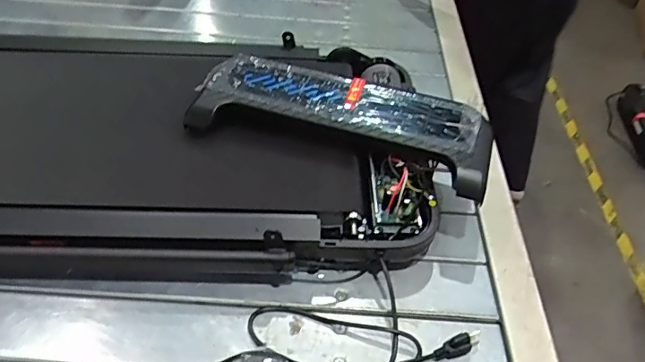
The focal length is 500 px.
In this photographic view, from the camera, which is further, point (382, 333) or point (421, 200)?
point (421, 200)

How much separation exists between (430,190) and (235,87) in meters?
0.40

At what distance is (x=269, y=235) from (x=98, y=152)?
34.2cm

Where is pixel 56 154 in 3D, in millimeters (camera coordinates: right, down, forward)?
(-446, -44, 847)

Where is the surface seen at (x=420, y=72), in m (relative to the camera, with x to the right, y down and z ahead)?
(0.225, -0.250, 1.156)

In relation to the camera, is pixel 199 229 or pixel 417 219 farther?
pixel 417 219

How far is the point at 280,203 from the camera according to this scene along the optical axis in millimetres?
913

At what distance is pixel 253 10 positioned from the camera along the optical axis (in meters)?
1.45

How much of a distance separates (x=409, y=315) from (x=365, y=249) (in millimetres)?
116

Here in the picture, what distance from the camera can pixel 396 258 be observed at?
77.7cm

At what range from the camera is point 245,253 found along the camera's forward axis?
73.0 cm

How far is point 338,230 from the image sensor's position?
0.78m

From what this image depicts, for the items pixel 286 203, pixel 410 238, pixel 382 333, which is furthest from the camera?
pixel 286 203

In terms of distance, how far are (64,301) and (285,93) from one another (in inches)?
18.50

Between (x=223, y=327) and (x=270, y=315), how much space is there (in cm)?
6.8

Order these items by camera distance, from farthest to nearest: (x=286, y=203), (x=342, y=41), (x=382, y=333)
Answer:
(x=342, y=41), (x=286, y=203), (x=382, y=333)

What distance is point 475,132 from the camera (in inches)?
31.55

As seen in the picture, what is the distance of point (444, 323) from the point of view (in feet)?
2.42

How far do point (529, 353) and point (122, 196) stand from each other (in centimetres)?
68.1

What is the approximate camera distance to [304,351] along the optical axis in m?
0.68

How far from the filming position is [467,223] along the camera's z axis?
0.89 m

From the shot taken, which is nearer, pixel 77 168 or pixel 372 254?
pixel 372 254

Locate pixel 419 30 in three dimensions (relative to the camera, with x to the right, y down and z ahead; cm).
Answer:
(25.1, -39.0, 130.1)
